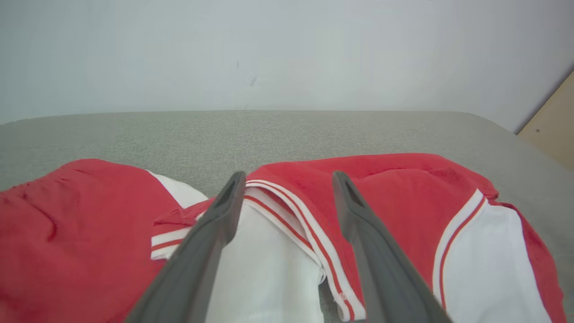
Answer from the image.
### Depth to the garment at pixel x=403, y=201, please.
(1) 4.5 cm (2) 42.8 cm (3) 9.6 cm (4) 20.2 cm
(4) 20.2 cm

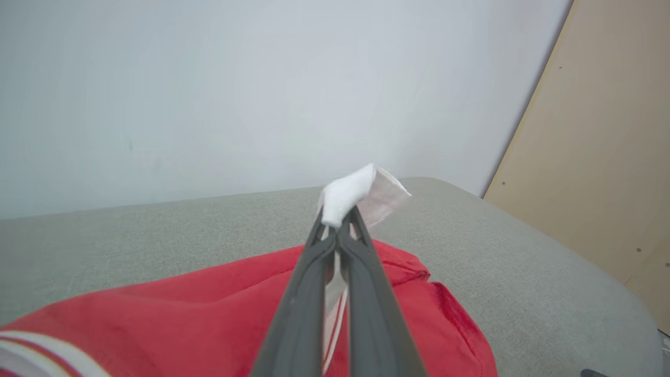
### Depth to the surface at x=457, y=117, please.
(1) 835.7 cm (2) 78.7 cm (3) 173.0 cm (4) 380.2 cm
(2) 78.7 cm

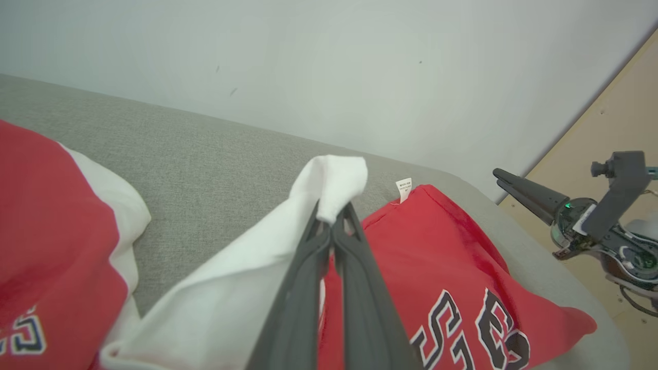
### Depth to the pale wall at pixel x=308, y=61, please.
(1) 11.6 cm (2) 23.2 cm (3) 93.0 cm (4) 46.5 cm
(4) 46.5 cm

